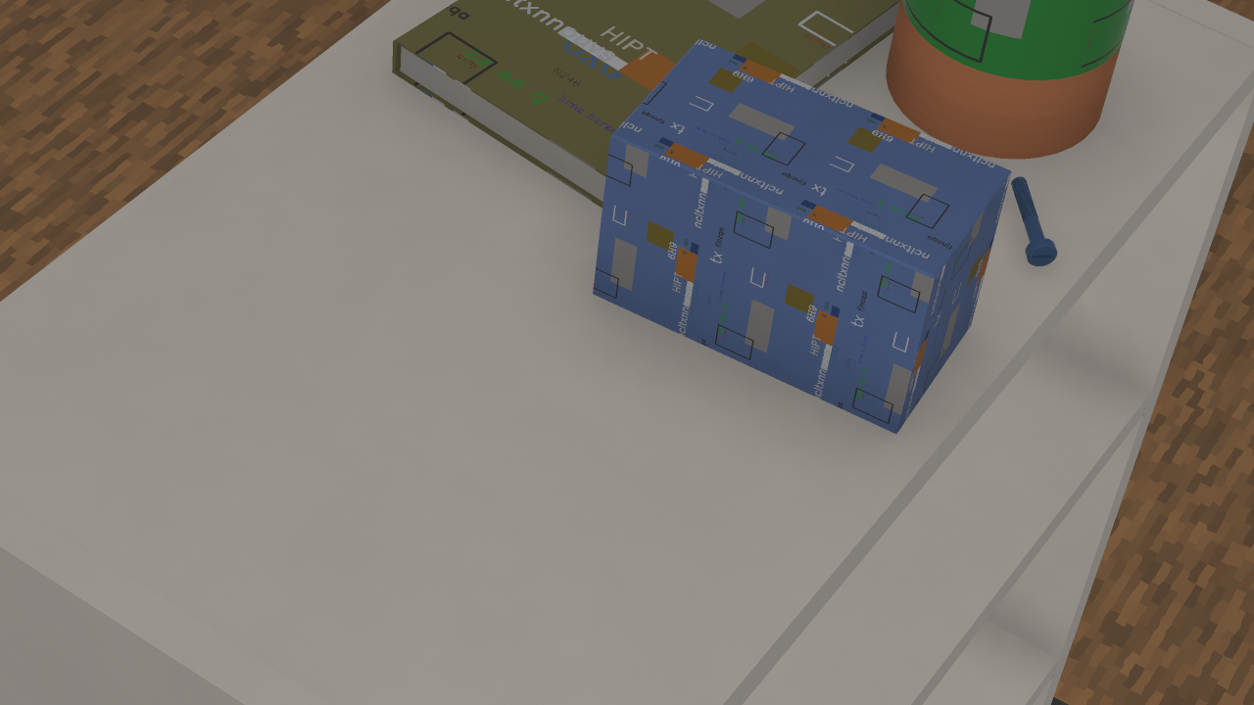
Judging by the image, how wide do you think the box at pixel (x=796, y=232) is, in m? Tell me briefly. Answer: That'd be about 0.099 metres.
Tell me the distance from the viewpoint to the bolt. Report lengths in m. Tell me briefly. Answer: Approximately 0.957 metres.
The box at pixel (x=796, y=232) — real length, in m? Tell me briefly. Answer: Approximately 0.144 metres.
